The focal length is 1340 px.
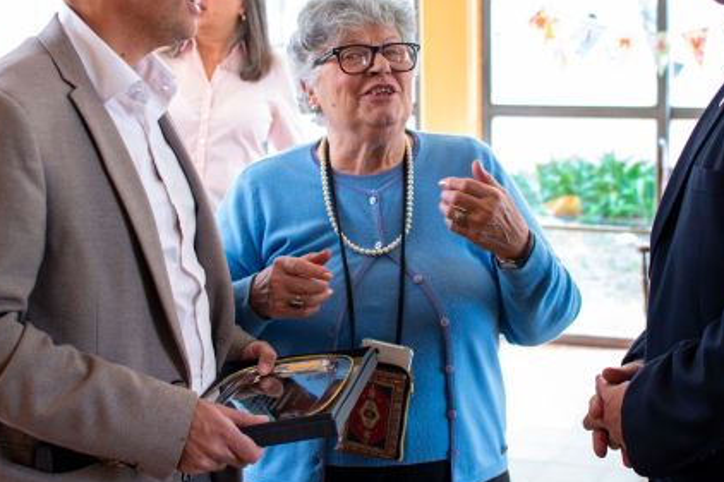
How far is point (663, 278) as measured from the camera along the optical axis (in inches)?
74.4

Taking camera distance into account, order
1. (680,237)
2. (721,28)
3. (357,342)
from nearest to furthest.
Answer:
1. (680,237)
2. (357,342)
3. (721,28)

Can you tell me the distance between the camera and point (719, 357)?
1673 millimetres

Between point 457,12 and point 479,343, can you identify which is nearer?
point 479,343

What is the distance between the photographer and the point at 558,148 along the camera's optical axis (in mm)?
7257

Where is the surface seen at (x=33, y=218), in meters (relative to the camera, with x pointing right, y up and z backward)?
(-0.42, 0.03, -1.70)

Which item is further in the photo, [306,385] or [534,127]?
[534,127]

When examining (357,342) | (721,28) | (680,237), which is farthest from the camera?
(721,28)

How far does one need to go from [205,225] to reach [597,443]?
2.23ft

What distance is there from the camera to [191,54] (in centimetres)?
403

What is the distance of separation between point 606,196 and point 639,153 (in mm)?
292

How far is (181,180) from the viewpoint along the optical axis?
2024mm

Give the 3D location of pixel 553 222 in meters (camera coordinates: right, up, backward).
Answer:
(1.05, 0.10, -7.34)

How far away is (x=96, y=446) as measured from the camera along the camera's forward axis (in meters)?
1.73

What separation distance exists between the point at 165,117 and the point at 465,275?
62 centimetres

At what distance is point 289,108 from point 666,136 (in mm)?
3337

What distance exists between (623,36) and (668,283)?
5373mm

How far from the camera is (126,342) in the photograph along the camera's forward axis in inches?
71.5

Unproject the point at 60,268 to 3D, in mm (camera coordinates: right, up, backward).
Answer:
(-397, -36, -1769)

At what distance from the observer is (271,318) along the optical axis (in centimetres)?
228

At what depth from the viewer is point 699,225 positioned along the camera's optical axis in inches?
69.9

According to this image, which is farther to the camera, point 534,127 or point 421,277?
point 534,127

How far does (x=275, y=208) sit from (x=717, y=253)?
0.95 meters
